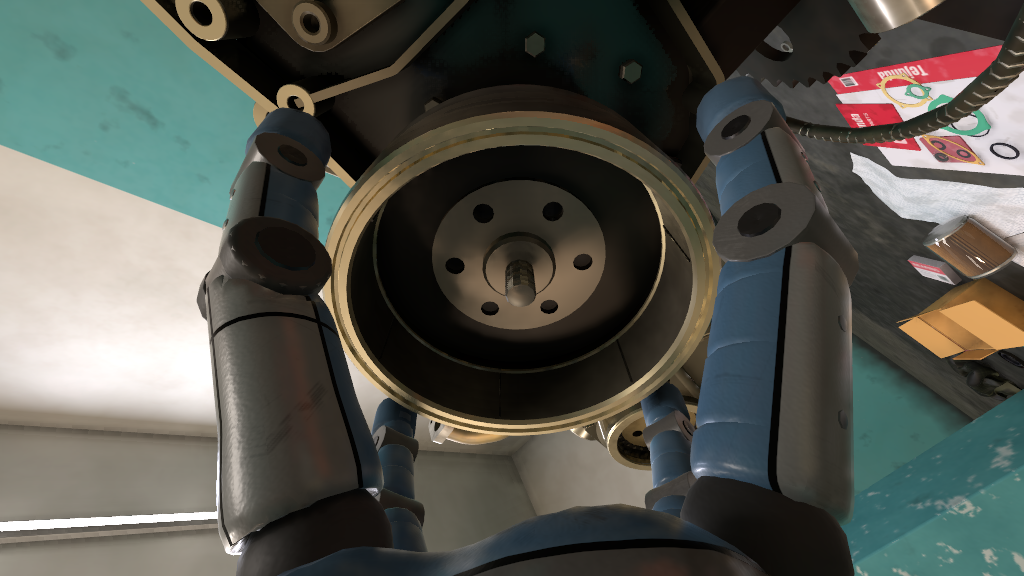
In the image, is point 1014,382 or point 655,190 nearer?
point 655,190

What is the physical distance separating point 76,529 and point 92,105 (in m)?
1.58

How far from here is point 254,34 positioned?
160 mm

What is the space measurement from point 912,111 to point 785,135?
3.150 feet

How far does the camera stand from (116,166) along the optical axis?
1249 mm

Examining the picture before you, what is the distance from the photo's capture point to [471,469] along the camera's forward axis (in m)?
3.30

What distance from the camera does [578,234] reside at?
13.6cm

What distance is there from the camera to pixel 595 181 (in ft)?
0.42

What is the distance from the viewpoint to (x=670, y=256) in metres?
0.13

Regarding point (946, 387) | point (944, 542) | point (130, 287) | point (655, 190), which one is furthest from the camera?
point (946, 387)

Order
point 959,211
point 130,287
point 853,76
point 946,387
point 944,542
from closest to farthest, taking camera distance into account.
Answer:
point 853,76
point 959,211
point 944,542
point 130,287
point 946,387

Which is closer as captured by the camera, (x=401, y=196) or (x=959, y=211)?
(x=401, y=196)

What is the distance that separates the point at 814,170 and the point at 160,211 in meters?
2.11

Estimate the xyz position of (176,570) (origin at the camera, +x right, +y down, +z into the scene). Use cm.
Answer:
(-140.6, 118.4, 165.4)

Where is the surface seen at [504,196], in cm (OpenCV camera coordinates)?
(-0.2, -3.0, 12.7)

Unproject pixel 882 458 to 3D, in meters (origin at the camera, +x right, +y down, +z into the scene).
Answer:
(2.043, 0.940, 2.176)

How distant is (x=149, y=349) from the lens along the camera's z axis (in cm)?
167.5

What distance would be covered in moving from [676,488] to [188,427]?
8.685ft

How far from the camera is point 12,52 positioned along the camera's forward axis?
102.0 cm

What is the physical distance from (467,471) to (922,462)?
2.82 metres

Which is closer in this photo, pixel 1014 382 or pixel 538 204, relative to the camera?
pixel 538 204

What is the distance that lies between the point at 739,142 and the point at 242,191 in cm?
9.0

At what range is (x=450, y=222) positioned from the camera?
0.434 feet
